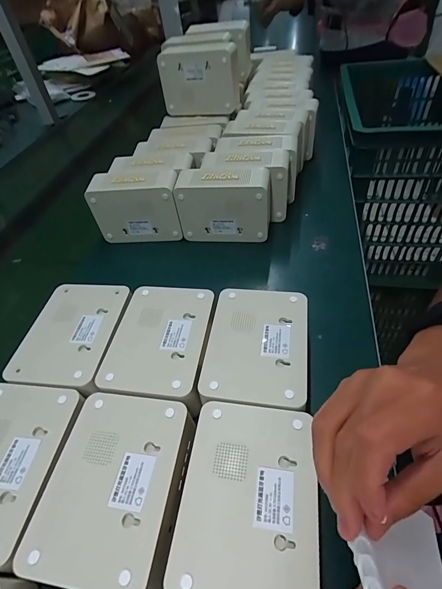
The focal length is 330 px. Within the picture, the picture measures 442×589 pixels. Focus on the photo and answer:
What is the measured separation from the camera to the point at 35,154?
3.088 feet

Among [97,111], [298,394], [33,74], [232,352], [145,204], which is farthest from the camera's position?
[97,111]

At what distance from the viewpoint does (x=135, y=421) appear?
29.8 centimetres

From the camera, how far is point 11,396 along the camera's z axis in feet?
1.065

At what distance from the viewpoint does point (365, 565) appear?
0.560 ft

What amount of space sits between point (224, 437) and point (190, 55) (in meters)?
0.599

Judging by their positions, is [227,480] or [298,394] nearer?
[227,480]

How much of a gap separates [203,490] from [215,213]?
367 mm

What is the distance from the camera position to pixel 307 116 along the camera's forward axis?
0.587 metres

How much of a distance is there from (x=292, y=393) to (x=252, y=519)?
0.104m

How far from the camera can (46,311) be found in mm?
404

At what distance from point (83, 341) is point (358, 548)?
0.307 meters

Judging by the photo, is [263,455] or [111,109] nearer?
[263,455]

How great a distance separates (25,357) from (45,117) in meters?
0.886

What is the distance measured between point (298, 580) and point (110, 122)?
52.34 inches

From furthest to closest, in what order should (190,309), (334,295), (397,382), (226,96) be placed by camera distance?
(226,96) → (334,295) → (190,309) → (397,382)

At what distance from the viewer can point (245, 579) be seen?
220mm

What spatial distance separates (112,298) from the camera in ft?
1.325

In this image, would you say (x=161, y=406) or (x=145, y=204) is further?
(x=145, y=204)

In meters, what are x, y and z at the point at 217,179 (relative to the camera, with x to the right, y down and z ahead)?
(-0.005, -0.167, 0.471)

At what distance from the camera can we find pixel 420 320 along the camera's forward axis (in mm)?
293

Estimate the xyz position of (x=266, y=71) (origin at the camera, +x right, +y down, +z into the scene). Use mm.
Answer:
(108, -534, 780)

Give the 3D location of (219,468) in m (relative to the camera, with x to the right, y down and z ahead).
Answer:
(-0.001, 0.142, 0.265)
